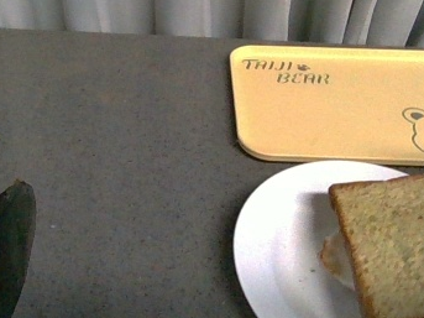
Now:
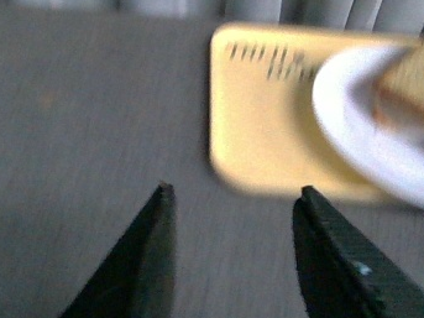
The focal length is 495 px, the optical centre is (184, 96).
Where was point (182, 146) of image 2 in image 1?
[212, 127]
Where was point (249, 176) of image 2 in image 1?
[268, 146]
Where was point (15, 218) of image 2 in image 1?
[89, 174]
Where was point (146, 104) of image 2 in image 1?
[182, 100]
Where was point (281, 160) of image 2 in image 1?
[290, 136]
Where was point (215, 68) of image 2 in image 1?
[236, 74]
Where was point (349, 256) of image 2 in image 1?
on the gripper
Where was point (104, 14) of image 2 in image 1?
[144, 36]
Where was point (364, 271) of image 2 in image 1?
on the gripper
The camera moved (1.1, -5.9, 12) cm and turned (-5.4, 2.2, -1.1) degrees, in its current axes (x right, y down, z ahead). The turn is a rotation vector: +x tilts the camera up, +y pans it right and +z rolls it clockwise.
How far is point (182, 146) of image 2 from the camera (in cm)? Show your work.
Match in image 1: (212, 127)
Lens distortion: small
With the camera's turn undone = (212, 127) rotated by (5.4, -2.2, 1.1) degrees = (193, 81)
Disparity in y = 81 - 146 = -65 px
Pixels from centre = 81 - 96 = -15 px
Depth = (focal length × move down - pixels from centre × move ahead) / disparity = (495 × (-5.9) - (-15) × 12) / (-65) = (-2920.5 - (-180)) / (-65) = -2740.5 / (-65) = 42.2 cm
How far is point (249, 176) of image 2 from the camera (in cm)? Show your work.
Match in image 1: (268, 146)
Lens distortion: small
With the camera's turn undone = (268, 146) rotated by (5.4, -2.2, 1.1) degrees = (248, 100)
Disparity in y = 100 - 176 = -76 px
Pixels from centre = 100 - 96 = 4 px
Depth = (focal length × move down - pixels from centre × move ahead) / disparity = (495 × (-5.9) - 4 × 12) / (-76) = (-2920.5 - 48) / (-76) = -2968.5 / (-76) = 39.1 cm
